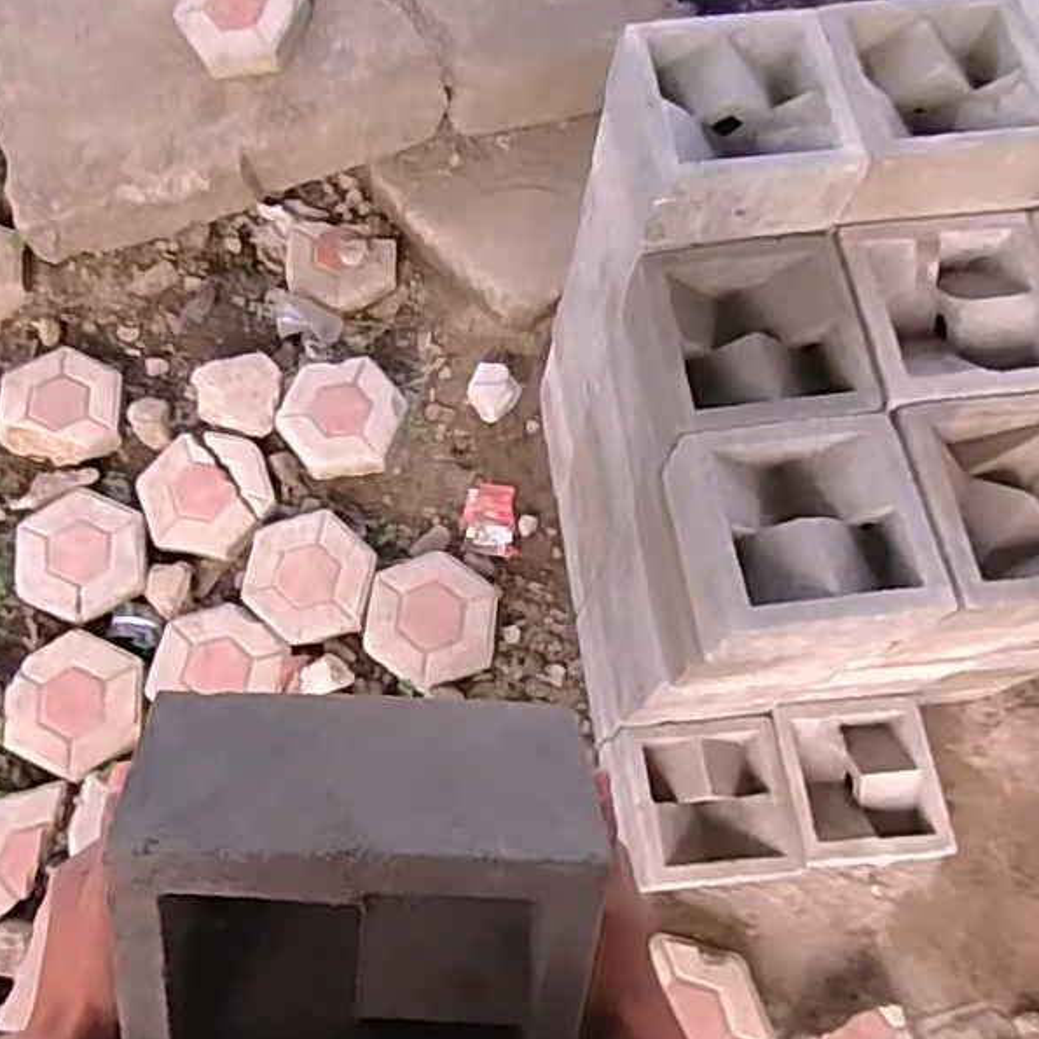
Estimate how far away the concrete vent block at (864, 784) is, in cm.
130.4
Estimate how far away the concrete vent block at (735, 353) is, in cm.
99.8
